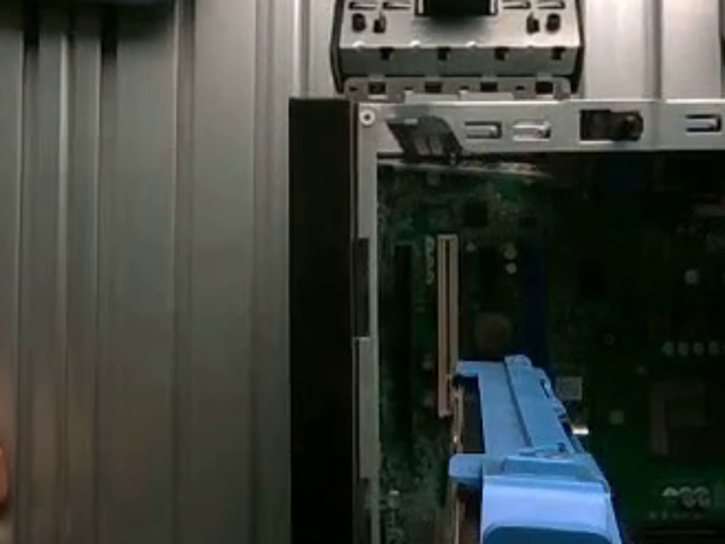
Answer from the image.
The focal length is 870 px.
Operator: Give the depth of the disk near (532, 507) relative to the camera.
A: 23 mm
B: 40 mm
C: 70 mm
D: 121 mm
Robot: D
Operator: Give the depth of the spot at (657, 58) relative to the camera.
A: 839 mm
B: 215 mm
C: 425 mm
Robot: C
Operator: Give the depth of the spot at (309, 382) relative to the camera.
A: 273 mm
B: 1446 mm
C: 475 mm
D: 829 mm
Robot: A
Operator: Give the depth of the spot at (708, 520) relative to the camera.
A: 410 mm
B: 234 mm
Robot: A
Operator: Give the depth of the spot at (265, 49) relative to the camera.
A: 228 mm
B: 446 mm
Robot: B
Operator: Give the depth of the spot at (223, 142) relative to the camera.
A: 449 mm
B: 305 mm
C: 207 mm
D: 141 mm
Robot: A
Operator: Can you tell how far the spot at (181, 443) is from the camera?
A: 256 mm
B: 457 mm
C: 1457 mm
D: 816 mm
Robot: B
